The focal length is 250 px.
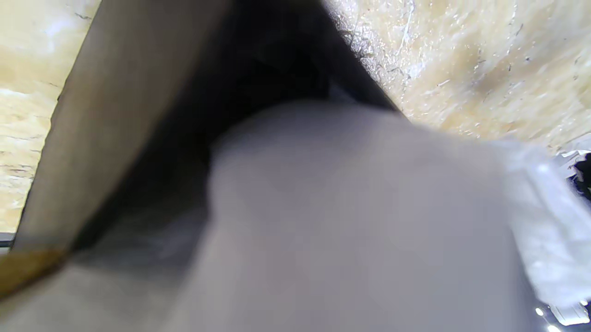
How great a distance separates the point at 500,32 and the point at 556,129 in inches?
15.24

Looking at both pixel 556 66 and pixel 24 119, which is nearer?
pixel 24 119

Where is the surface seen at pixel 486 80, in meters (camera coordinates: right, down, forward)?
(0.230, -0.096, 0.285)

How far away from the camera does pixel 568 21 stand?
0.245 m

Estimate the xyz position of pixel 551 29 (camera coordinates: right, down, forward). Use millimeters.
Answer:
(268, -136, 247)

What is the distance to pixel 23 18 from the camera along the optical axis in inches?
4.94

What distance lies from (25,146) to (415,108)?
36.5 cm

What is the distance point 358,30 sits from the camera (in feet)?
0.621

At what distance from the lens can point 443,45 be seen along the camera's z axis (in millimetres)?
224

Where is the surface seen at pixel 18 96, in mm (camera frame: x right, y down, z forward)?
(-168, -43, 156)

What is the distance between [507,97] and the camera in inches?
12.85

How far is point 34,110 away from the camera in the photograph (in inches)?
6.54

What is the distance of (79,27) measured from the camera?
0.136 meters

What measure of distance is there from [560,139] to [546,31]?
41.9cm

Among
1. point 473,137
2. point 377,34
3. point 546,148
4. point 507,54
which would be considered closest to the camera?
point 377,34

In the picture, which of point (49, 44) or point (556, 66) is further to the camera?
point (556, 66)

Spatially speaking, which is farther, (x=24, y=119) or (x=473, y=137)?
(x=473, y=137)

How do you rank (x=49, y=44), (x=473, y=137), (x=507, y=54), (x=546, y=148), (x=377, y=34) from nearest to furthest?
1. (x=49, y=44)
2. (x=377, y=34)
3. (x=507, y=54)
4. (x=473, y=137)
5. (x=546, y=148)

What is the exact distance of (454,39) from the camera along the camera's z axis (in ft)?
0.732

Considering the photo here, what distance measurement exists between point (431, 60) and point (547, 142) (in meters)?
0.489

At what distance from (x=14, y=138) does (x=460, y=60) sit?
383 millimetres

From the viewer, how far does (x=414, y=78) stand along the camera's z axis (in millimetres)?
249

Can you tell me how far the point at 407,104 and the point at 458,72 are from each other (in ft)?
0.182
